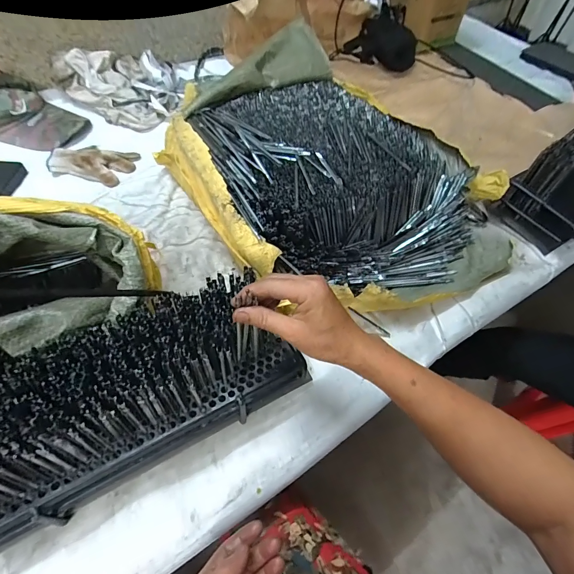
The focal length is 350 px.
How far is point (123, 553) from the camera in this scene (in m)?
0.371

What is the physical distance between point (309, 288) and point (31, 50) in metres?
1.030

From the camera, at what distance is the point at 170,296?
39.9cm

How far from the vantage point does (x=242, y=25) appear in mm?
1025

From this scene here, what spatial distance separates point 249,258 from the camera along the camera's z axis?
1.662 ft

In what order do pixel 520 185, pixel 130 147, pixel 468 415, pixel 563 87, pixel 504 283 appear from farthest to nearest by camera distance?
pixel 563 87 → pixel 130 147 → pixel 520 185 → pixel 504 283 → pixel 468 415

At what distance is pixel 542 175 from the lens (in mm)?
629

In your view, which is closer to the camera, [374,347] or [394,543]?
[374,347]

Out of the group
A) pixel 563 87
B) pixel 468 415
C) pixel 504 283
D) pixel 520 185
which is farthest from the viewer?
pixel 563 87

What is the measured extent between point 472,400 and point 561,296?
1.054 metres

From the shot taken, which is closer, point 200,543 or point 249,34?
point 200,543

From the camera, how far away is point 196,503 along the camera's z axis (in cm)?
40.5

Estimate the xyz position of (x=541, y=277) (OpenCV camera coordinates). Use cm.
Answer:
(47.5, -1.8, 65.1)

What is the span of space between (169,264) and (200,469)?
33.7 cm

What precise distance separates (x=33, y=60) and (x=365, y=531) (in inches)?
57.01

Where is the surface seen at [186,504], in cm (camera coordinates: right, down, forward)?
(-11.7, 25.2, 40.3)

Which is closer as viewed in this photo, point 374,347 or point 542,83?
point 374,347

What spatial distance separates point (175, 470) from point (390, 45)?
4.246 ft

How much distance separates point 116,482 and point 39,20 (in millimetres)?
1042

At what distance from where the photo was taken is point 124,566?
366 mm

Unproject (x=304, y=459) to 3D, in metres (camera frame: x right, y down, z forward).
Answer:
(0.022, 0.219, 0.443)

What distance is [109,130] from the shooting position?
837 mm

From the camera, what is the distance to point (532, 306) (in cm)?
121.7
